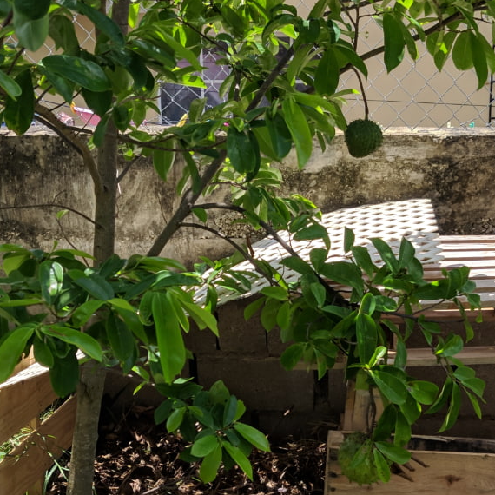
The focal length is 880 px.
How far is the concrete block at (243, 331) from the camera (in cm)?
347.5
